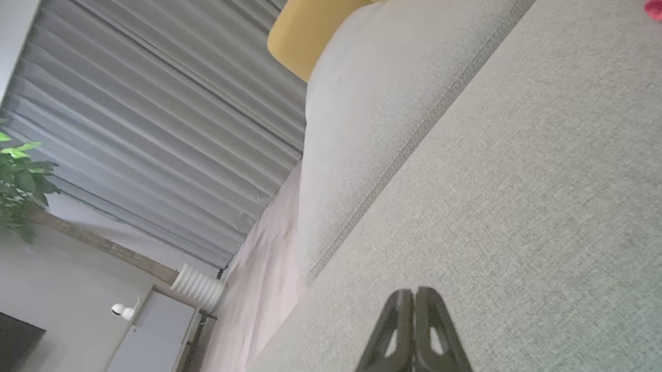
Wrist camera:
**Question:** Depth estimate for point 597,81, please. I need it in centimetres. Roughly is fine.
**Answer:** Roughly 21 centimetres from the viewpoint.

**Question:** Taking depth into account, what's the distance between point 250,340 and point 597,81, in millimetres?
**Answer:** 2086 millimetres or so.

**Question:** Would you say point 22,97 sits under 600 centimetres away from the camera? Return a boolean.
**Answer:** True

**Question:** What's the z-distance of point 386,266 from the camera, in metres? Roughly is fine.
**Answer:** Looks like 0.29 metres.

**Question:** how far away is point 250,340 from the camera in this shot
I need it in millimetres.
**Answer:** The depth is 2059 millimetres.

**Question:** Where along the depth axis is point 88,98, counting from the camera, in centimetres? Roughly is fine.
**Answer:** 376 centimetres.

